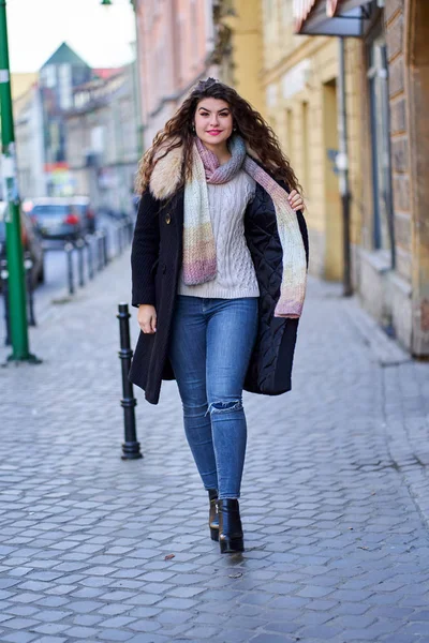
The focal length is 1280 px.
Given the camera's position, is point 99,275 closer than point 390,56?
No

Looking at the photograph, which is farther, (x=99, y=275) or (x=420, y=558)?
(x=99, y=275)

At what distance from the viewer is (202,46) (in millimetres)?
37719

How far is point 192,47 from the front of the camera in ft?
136

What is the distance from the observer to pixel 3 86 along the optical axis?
37.1ft

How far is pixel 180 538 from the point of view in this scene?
18.0 feet

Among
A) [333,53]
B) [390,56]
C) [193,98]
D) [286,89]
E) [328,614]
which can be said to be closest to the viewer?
[328,614]

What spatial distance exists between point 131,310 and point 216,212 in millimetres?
12579

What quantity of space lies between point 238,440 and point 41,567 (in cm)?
94

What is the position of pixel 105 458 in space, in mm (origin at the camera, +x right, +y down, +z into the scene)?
(-629, 790, 7383)

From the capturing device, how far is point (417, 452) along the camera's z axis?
695 centimetres

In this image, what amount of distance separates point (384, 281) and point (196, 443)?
7628 millimetres

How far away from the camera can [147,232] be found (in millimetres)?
5129

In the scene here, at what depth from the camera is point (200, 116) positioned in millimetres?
5078

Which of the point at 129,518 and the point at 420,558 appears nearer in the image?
the point at 420,558

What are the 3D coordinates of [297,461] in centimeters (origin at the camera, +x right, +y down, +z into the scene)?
(46, 77, 701)

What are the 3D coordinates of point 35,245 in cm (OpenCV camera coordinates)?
(-324, -137, 2317)

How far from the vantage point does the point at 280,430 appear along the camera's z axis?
800cm

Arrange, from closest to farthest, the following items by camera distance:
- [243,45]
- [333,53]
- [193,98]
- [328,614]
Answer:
[328,614]
[193,98]
[333,53]
[243,45]

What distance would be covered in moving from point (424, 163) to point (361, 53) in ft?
16.4

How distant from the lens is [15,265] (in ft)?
38.0

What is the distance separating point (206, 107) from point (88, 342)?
28.3 feet

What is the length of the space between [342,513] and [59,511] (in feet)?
4.43
